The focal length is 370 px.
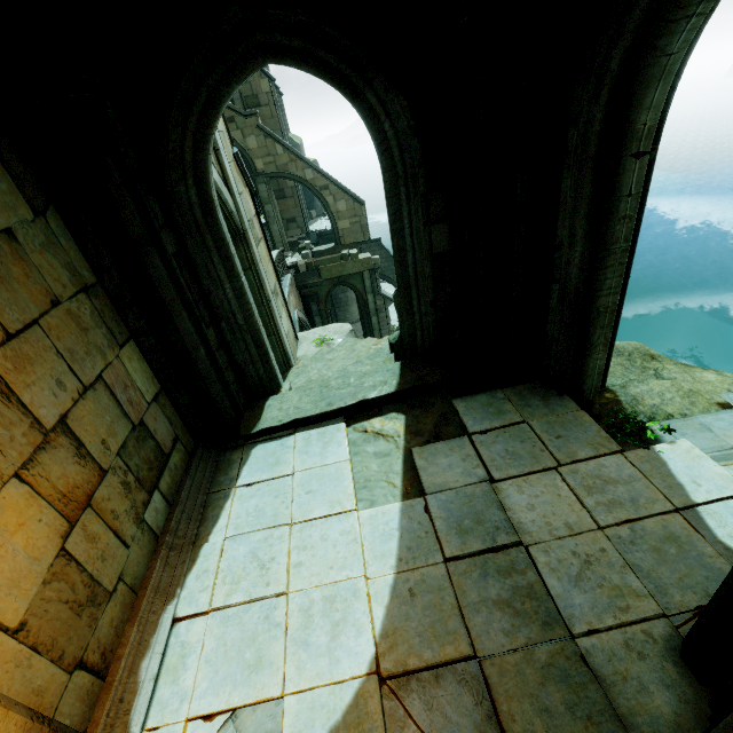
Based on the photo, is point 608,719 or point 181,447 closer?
point 608,719

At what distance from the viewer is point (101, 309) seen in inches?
160

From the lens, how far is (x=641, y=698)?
8.57ft

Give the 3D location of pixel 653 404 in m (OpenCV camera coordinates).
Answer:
(3.87, 0.52, 4.95)

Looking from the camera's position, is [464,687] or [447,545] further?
[447,545]

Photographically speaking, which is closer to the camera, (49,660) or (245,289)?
(49,660)

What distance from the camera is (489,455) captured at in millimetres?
4645

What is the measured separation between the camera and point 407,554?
12.4ft

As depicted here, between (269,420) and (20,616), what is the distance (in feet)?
11.4

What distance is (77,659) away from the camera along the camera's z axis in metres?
2.87

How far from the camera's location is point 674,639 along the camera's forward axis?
2846 mm

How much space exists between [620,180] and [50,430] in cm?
579

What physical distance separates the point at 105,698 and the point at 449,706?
2.75 metres

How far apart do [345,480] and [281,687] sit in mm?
2102

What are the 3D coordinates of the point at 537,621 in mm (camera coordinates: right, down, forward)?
(1455, 2166, 3115)

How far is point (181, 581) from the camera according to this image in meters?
3.91

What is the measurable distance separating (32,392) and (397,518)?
11.9ft

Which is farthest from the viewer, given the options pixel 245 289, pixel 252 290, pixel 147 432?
pixel 252 290

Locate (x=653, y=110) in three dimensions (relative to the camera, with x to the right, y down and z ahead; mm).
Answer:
(2633, -2349, 3363)

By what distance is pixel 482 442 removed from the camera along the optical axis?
15.9 feet

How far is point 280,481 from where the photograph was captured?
4934 millimetres

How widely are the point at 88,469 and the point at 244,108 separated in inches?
1042

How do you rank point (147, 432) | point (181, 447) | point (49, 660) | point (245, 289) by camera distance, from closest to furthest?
point (49, 660), point (147, 432), point (181, 447), point (245, 289)
